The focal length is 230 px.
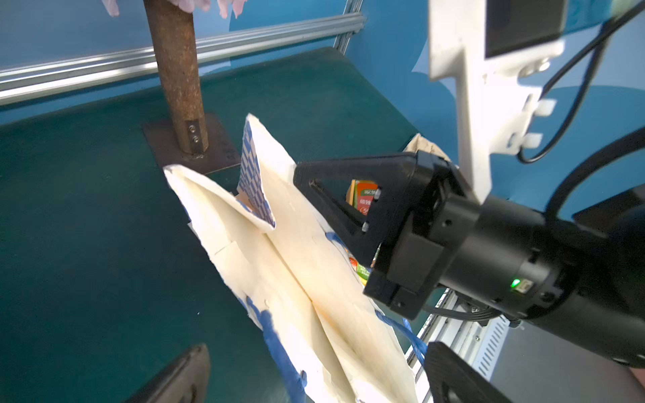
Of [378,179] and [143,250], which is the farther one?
[143,250]

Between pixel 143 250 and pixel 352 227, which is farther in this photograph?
pixel 143 250

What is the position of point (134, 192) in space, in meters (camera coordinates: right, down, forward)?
(-0.301, -0.034, 0.371)

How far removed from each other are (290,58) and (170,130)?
1.252 feet

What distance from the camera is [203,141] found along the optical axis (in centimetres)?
41.0

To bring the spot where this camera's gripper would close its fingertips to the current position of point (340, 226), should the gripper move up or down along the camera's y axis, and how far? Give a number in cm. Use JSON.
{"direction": "up", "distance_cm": 4.3}

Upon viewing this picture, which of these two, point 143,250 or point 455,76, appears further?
point 143,250

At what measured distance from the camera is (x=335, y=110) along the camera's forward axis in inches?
23.35

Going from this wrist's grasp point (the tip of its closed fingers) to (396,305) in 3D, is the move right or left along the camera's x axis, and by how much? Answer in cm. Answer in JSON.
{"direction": "right", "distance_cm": 4.4}

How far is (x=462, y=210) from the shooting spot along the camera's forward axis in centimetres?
9.5

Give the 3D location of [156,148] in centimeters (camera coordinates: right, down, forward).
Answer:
(-29.5, -11.4, 41.1)

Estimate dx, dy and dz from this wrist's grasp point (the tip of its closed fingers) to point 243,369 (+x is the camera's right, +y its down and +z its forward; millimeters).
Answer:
(-104, 153, 220)

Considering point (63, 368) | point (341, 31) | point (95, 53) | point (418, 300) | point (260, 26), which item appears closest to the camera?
point (418, 300)

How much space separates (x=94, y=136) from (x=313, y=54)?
565 mm

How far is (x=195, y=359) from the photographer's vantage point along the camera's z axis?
93 millimetres

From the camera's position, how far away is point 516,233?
113 millimetres

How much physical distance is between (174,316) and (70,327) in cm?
11.6

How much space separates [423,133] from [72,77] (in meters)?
0.807

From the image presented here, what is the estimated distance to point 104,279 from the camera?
312 millimetres

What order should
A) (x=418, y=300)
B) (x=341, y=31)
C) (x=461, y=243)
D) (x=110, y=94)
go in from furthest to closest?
(x=341, y=31), (x=110, y=94), (x=418, y=300), (x=461, y=243)

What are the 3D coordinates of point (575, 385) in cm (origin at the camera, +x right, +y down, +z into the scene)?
(51.6, 31.8, 44.6)

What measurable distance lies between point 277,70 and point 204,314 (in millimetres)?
560

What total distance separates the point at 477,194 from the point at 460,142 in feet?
0.081

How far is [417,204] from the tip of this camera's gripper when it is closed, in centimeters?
7.9

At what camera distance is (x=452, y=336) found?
1.363 feet

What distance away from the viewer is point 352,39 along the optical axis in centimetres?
73.1

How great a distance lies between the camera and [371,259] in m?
0.139
